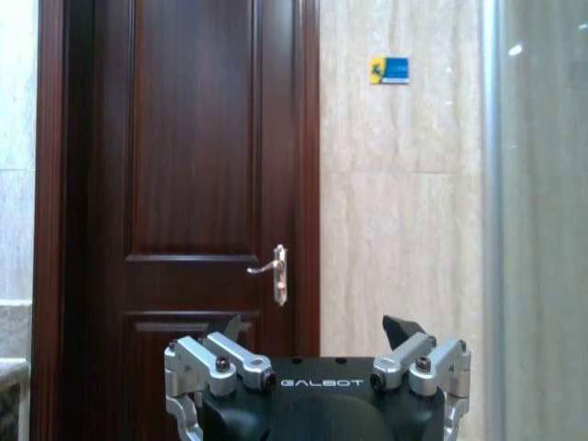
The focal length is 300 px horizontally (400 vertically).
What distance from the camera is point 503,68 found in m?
0.904

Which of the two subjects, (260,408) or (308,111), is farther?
(308,111)

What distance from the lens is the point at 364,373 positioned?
0.132m

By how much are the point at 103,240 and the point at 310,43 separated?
829 millimetres

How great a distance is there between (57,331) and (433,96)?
49.73 inches

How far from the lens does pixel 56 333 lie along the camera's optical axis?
870mm

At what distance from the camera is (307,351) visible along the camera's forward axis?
0.862 meters

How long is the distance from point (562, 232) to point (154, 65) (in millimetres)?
1372

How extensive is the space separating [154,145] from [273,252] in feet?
1.592

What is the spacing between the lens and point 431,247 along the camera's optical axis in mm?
910

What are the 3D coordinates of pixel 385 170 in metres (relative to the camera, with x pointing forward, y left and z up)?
(0.919, -0.272, 0.128)

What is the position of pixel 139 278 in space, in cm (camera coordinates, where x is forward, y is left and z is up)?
(98.4, 52.6, -13.3)

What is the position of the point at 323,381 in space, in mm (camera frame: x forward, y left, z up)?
(128, -11, -50)

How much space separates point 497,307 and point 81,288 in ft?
4.218

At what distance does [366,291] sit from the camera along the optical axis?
0.899 m

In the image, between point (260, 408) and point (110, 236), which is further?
point (110, 236)

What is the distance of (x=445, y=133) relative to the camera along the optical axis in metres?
0.929

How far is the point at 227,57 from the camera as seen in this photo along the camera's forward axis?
40.44 inches

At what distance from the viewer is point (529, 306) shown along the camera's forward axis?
2.890ft

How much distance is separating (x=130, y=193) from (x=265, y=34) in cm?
61.5
